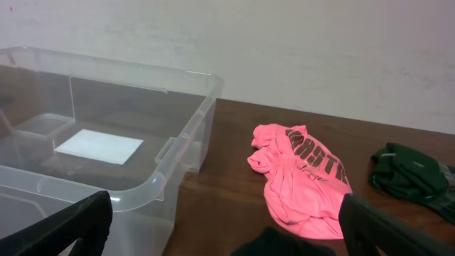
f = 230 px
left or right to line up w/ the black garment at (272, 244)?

That's right.

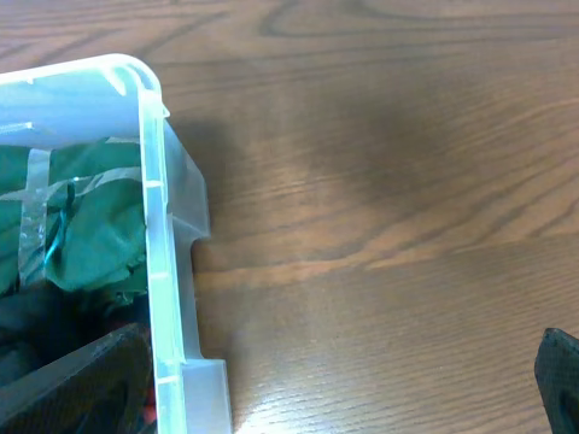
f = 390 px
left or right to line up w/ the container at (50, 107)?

That's left.

